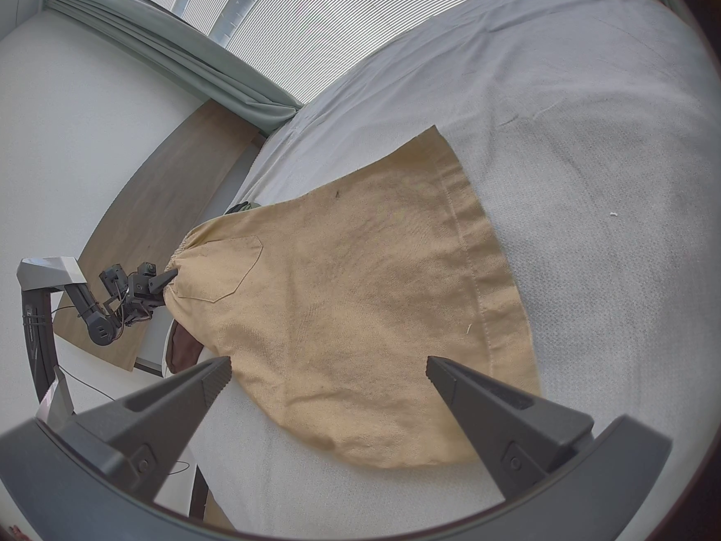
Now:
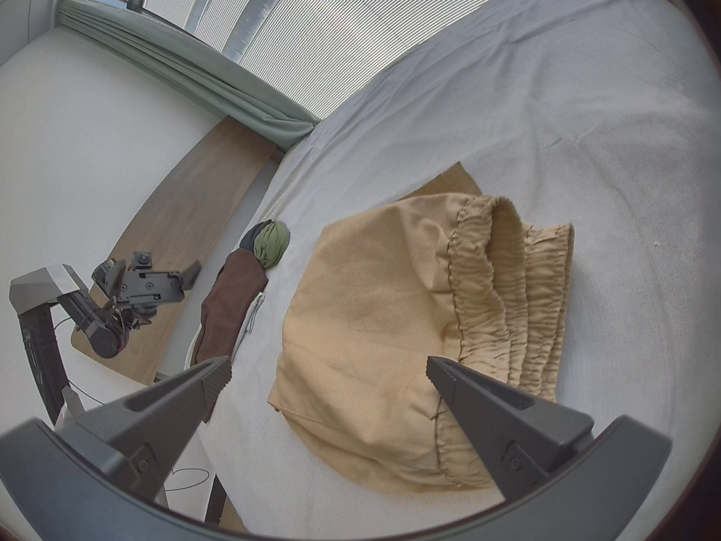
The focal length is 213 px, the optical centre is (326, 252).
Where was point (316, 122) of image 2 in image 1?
[299, 107]
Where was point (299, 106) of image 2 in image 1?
[282, 91]
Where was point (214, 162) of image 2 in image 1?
[195, 145]
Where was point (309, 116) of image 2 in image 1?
[292, 101]
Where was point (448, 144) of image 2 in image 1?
[412, 124]
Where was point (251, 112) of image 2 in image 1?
[234, 96]
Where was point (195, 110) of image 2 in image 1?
[177, 92]
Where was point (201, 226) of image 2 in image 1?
[180, 210]
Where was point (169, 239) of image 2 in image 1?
[149, 222]
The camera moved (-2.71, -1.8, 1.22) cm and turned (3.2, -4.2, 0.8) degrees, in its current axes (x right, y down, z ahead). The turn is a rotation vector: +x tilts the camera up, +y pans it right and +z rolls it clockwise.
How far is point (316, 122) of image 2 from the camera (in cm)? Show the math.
Match in image 1: (299, 107)
Lens distortion: too large to triangulate
Depth ~ 114.0 cm
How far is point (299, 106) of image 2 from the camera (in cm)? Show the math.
Match in image 1: (282, 91)
Lens distortion: too large to triangulate
Depth ~ 108.3 cm
